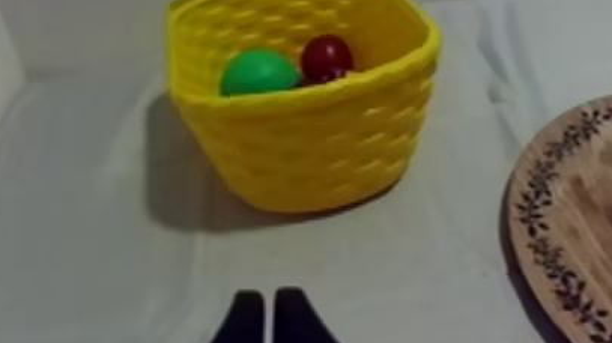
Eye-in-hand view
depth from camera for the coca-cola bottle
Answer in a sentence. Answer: I don't see the coca-cola bottle anywhere in the frame.
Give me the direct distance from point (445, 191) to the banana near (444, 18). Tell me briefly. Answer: I don't see any banana in this image.
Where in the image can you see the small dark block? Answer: I can't answer that: there isn't a small dark block in the photo.
Give a pixel on the basket, and its distance along the optical axis in inches. Answer: (306, 137), 14.9 inches
Give the pixel coordinates of a green fruit. Answer: (257, 75)
